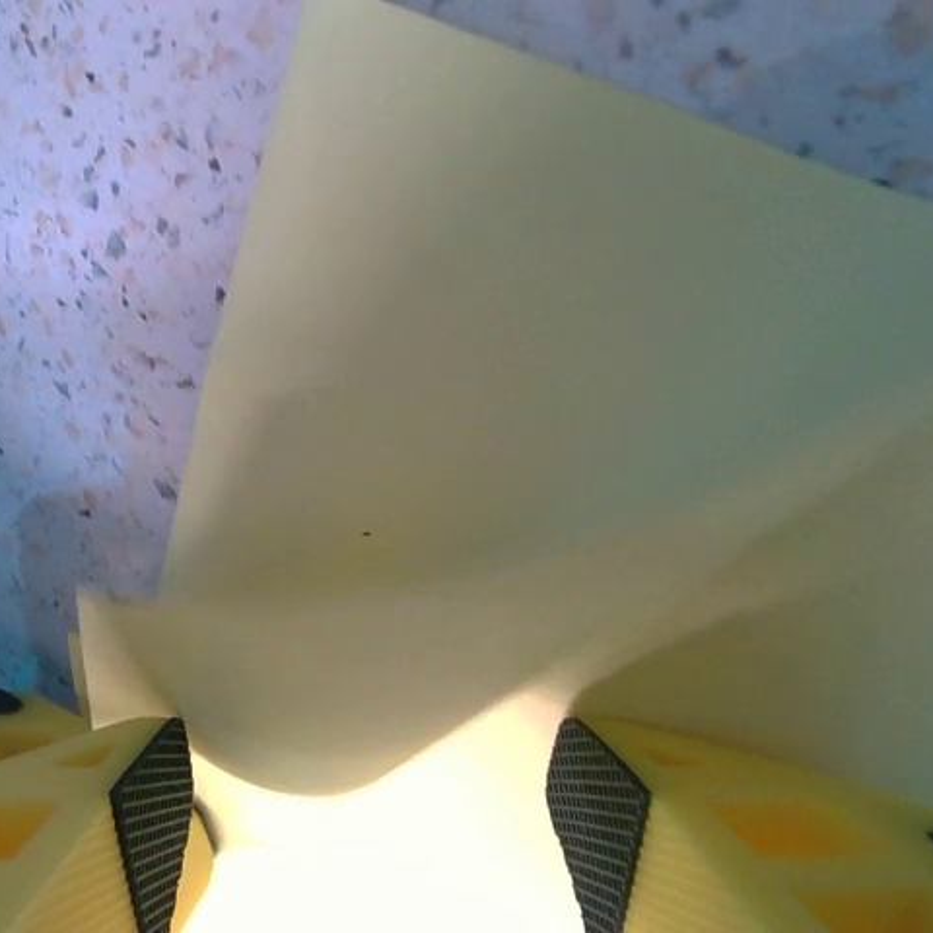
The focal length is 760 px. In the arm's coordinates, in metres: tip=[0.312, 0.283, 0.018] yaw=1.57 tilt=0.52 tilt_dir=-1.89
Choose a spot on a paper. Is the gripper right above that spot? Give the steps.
Paper: pixel (560, 339)
Spot straight below the gripper: (409, 717)
Error right in the image ≈ 0.018 m
Error up in the image ≈ 0.051 m
Image right, in the arm's axes = (cos(yaw), sin(yaw)) = (cos(1.57), sin(1.57)) = (0.001, 1.000)
Image up, in the arm's axes = (-sin(yaw), cos(yaw)) = (-1.000, 0.001)
Move = error right × image right + error up × image up = 0.018 × (0.001, 1.000) + 0.051 × (-1.000, 0.001) = (-0.051, 0.018) m
New position = tip + move = (0.312, 0.283) + (-0.051, 0.018) = (0.261, 0.301) m
Distance to move = √((-0.051)² + 0.018²) = 0.054 m
Lined up (within 0.02 m)? 0.054 ≥ 0.02, so no
